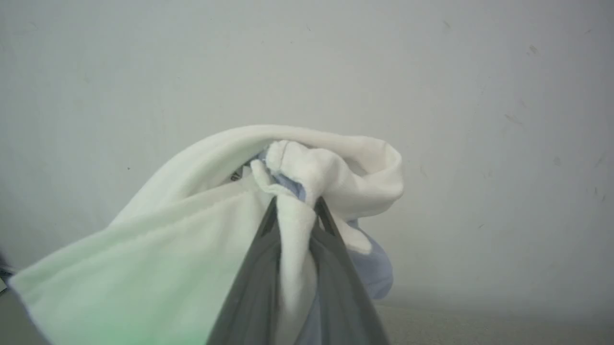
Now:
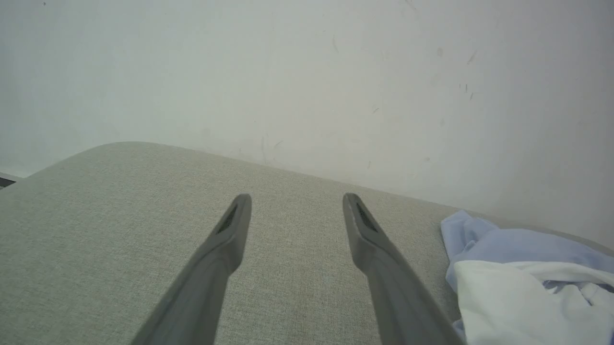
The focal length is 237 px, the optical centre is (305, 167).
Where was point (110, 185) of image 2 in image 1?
out of view
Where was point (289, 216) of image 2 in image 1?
out of view
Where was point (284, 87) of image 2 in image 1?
[379, 217]
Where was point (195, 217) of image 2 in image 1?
out of view
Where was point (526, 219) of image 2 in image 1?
out of view
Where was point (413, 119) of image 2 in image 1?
[547, 244]
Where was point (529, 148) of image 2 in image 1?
out of view
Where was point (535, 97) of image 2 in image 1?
out of view
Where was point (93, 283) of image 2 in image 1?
out of view
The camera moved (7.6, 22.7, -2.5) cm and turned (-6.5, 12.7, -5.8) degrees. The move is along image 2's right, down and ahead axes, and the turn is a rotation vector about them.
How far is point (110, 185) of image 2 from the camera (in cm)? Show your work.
Match in image 1: out of view, so can't triangulate
Depth ≈ 31.0 cm
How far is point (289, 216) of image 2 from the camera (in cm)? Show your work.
Match in image 1: out of view, so can't triangulate
Depth ≈ 31.1 cm
